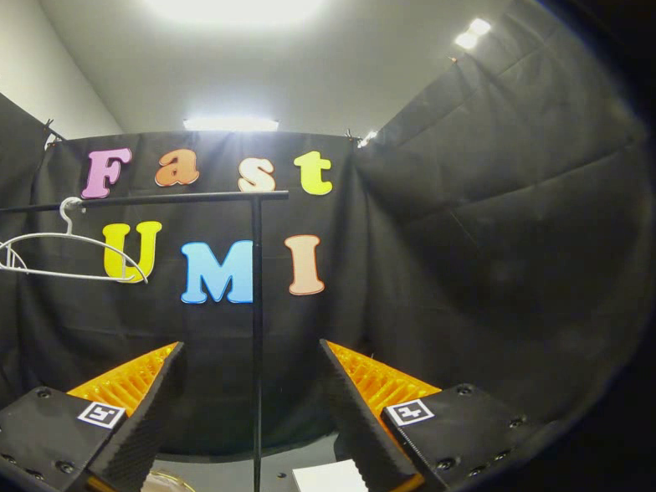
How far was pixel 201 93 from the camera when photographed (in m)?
2.036

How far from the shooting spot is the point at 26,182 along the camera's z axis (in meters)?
0.654

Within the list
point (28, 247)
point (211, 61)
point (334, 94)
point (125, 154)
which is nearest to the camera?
point (28, 247)

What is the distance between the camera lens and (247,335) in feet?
3.264

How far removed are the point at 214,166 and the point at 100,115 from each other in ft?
7.058

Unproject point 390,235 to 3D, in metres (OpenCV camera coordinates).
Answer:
(0.272, -0.047, 1.137)

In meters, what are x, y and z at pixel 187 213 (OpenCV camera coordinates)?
(-0.612, -0.161, 1.057)

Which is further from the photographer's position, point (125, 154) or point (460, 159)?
point (125, 154)

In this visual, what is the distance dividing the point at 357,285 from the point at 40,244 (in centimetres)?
151.2

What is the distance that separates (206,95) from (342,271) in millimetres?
2371

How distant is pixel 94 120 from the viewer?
1.641 m

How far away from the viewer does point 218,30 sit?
1.344 meters

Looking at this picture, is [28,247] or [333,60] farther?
[333,60]

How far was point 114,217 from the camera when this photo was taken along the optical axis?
0.919 metres

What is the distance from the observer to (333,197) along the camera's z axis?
1.322m

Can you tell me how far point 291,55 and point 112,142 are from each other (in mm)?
1737

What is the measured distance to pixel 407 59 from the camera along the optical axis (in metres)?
1.856

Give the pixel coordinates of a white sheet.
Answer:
[332, 491]
